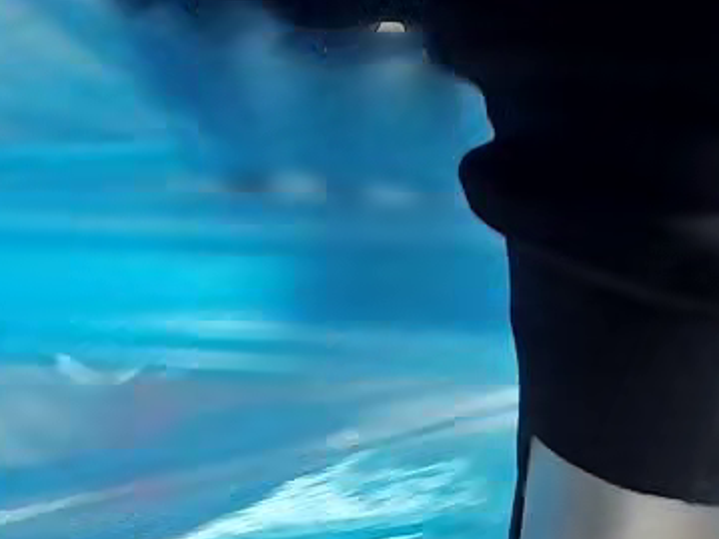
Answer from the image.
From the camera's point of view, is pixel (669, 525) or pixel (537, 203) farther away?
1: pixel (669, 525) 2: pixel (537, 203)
1: pixel (669, 525)
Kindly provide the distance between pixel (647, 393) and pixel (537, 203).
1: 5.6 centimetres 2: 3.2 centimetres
2: 3.2 centimetres
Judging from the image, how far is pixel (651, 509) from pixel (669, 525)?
0.6 centimetres
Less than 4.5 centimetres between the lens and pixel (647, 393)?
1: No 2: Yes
1: No
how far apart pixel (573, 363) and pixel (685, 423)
2.4 centimetres
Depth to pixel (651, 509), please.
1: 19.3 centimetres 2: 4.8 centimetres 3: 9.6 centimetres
3: 9.6 centimetres
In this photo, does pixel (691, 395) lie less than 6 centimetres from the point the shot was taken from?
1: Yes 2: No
2: No
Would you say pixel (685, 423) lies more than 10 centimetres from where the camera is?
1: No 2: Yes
1: No
